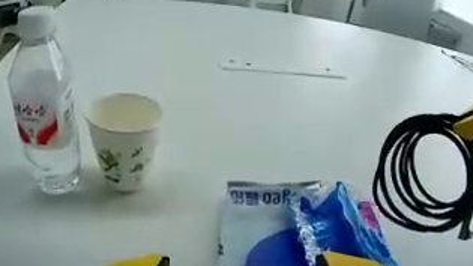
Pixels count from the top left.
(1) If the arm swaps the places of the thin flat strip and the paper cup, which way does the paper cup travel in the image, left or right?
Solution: Right
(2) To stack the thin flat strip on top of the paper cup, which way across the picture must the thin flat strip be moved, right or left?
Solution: Left
